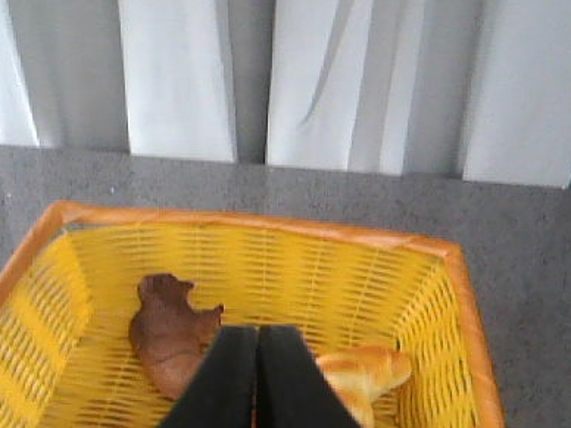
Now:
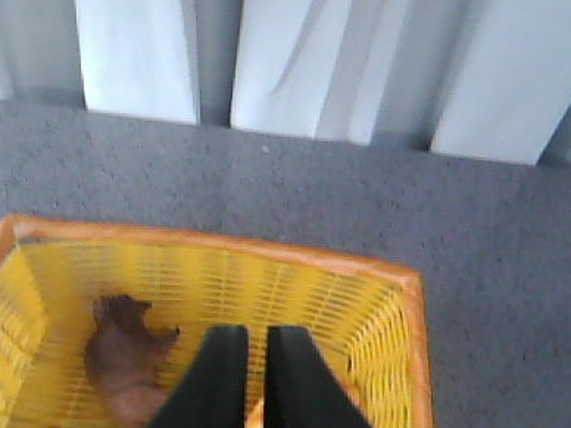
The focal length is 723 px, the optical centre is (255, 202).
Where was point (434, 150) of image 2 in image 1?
[466, 178]
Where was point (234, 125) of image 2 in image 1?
[270, 162]
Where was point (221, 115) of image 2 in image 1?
[257, 155]
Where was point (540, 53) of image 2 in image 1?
[556, 58]
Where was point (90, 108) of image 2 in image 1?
[134, 152]
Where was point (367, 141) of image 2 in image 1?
[398, 172]
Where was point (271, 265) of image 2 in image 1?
[310, 243]
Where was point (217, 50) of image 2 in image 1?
[252, 86]
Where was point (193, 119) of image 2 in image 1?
[231, 158]
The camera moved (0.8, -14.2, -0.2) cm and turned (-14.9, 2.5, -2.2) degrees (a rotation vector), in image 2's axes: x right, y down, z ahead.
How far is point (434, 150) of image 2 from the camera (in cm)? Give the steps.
In image 1: (466, 178)
Lens distortion: small
Without the rotation = (466, 178) rotated by (14.9, -2.5, 2.2) degrees = (445, -7)
Parallax in y = -7 − 150 = -157 px
Pixels from centre = -7 − 202 = -209 px
Depth = (focal length × move down − pixels from centre × move ahead) / parallax = (723 × (-14.2) − (-209) × (-0.2)) / (-157) = (-10266.6 − 41.8) / (-157) = -10308.4 / (-157) = 65.7 cm
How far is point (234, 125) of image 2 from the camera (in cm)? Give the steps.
In image 1: (270, 162)
Lens distortion: small
Without the rotation = (270, 162) rotated by (14.9, -2.5, 2.2) degrees = (244, -34)
Parallax in y = -34 − 125 = -159 px
Pixels from centre = -34 − 202 = -236 px
Depth = (focal length × move down − pixels from centre × move ahead) / parallax = (723 × (-14.2) − (-236) × (-0.2)) / (-159) = (-10266.6 − 47.2) / (-159) = -10313.8 / (-159) = 64.9 cm
